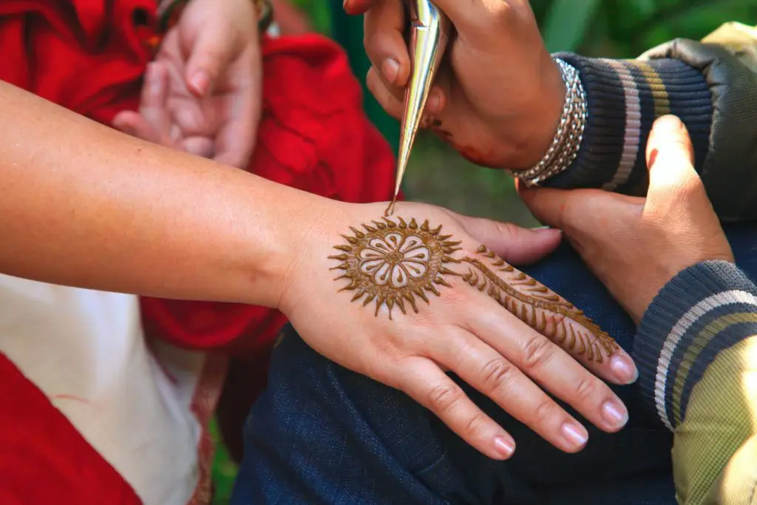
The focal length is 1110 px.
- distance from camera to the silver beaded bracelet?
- Looks like 0.532 metres.
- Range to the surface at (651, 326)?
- 0.453 metres.
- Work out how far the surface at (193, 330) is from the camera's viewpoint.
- Roughly 0.528 metres from the viewpoint.
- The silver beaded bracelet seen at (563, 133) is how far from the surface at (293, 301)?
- Straight line: 0.160 metres.
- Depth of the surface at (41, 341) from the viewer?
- It's 0.473 metres away.
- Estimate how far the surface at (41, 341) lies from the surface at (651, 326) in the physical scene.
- My estimate is 0.256 metres.
